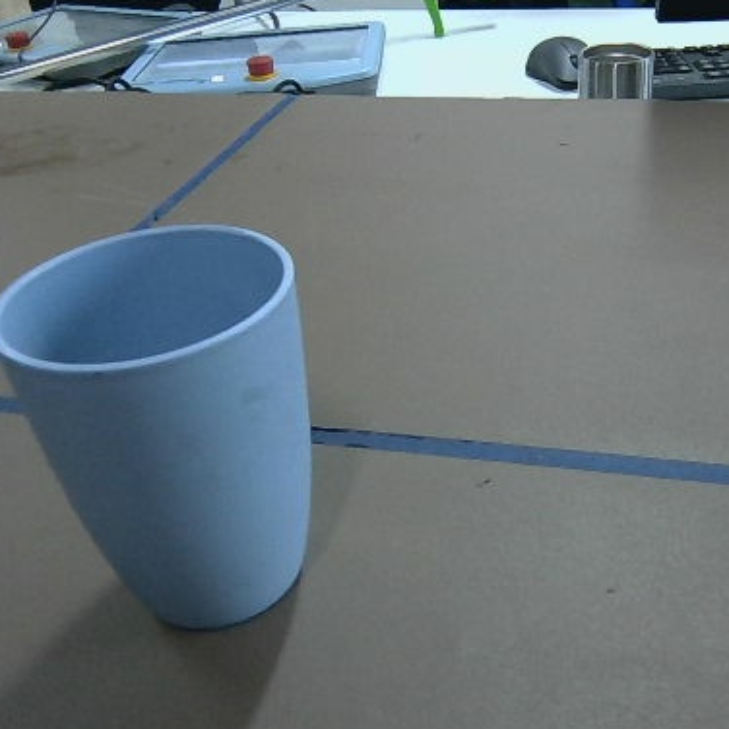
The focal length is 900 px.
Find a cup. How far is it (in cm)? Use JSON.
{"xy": [189, 514], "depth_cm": 24.6}
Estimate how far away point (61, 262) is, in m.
0.256
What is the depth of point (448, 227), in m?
0.499
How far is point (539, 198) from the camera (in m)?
0.524
